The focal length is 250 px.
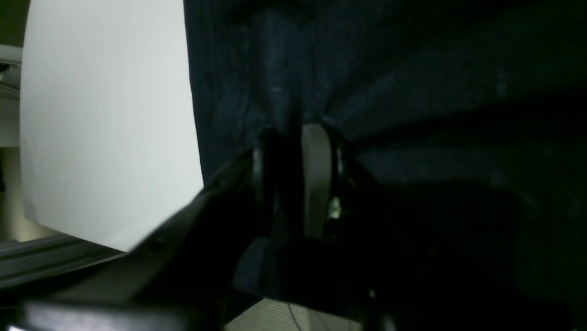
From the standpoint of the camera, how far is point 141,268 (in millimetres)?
52

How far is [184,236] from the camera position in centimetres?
6.0

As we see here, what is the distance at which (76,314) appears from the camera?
1.58 inches

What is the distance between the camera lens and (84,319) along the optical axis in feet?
0.132

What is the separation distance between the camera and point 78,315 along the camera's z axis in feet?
0.132

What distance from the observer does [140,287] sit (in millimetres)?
47

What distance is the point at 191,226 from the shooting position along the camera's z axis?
0.207ft
